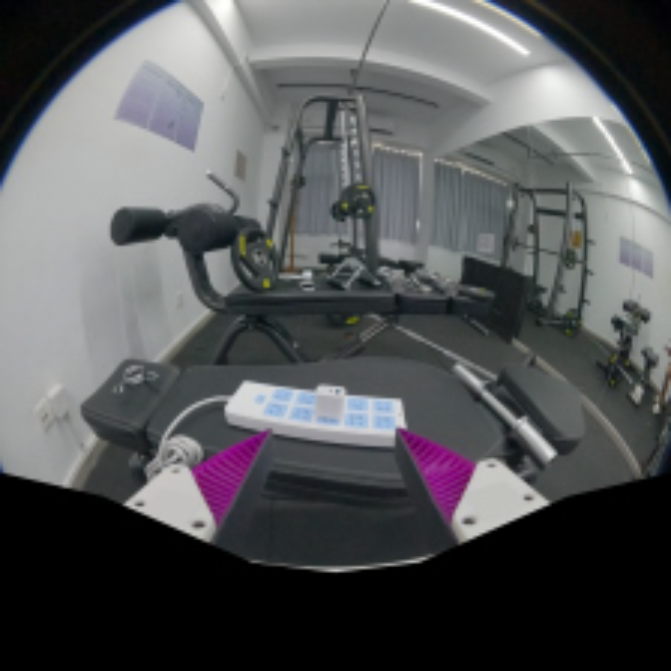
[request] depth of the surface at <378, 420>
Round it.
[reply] 41 centimeters
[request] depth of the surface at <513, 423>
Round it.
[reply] 47 centimeters
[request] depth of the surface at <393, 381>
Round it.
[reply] 56 centimeters
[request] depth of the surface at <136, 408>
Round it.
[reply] 38 centimeters
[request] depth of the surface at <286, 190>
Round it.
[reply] 366 centimeters
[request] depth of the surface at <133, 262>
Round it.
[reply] 101 centimeters
